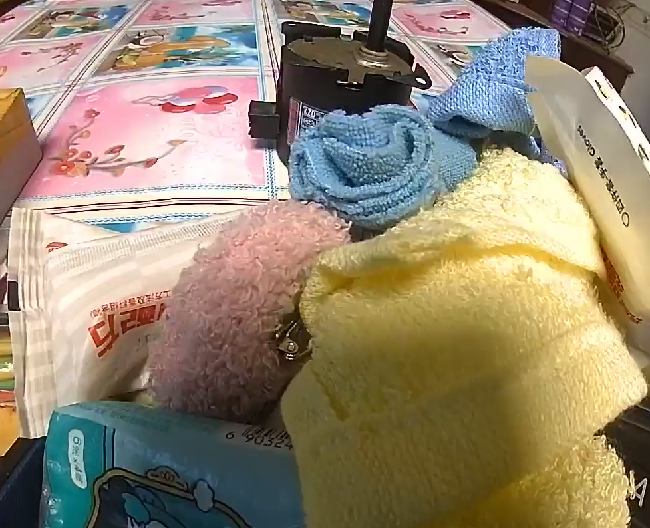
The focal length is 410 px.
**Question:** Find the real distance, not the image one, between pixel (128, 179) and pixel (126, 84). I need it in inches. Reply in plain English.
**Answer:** Estimated: 4.5 inches.

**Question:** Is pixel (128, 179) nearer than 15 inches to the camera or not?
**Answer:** Yes

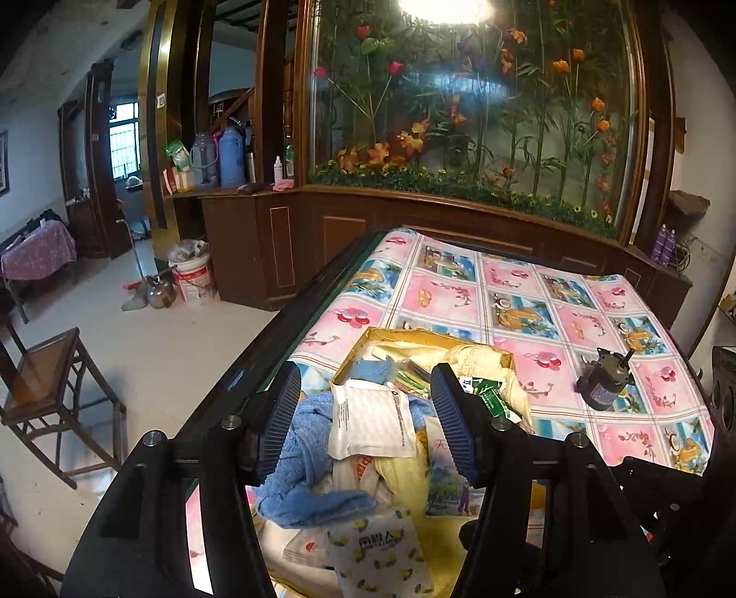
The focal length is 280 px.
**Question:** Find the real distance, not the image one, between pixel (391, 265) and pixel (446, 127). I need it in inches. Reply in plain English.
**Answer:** Estimated: 39.1 inches.

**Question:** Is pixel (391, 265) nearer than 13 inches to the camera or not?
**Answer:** No

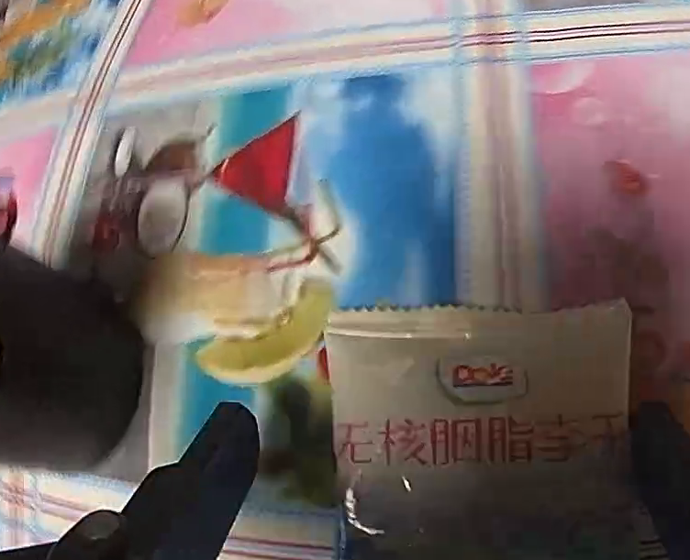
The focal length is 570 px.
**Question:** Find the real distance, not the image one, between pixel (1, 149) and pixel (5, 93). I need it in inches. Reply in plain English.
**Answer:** Estimated: 1.5 inches.

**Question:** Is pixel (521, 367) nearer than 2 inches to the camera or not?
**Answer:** No

